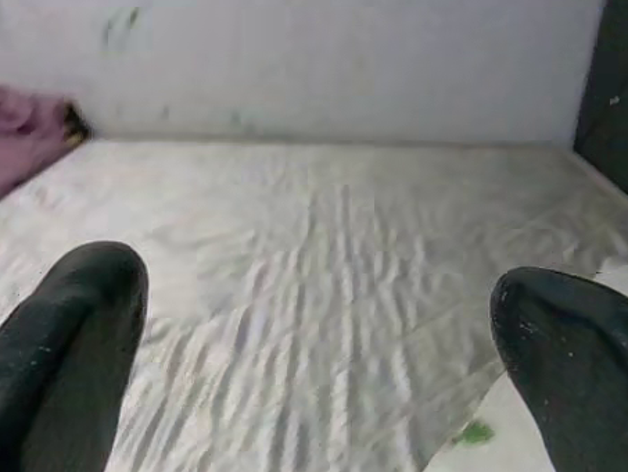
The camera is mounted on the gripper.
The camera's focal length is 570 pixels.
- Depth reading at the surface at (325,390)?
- 63.7 centimetres
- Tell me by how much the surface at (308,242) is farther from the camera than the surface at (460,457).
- 53.1 centimetres
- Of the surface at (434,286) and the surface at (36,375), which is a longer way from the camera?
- The surface at (434,286)
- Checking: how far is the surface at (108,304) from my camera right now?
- 8.0 centimetres
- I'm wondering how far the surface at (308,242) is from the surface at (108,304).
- 87.4 centimetres
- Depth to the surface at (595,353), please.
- 7.4 centimetres
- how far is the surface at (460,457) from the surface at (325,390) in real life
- 23.6 centimetres
